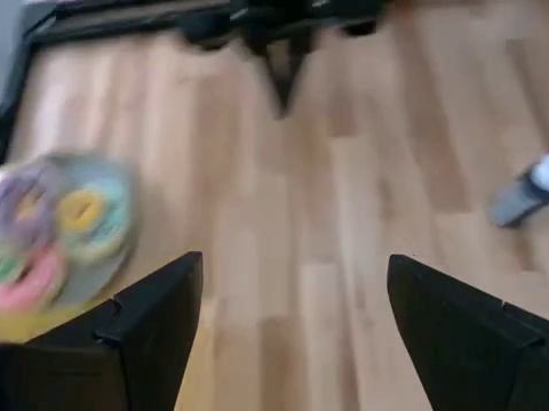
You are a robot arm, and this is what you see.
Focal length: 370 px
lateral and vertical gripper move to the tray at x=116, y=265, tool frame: Left by 16.8 cm; down by 12.8 cm.
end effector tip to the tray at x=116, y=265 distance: 31.9 cm.
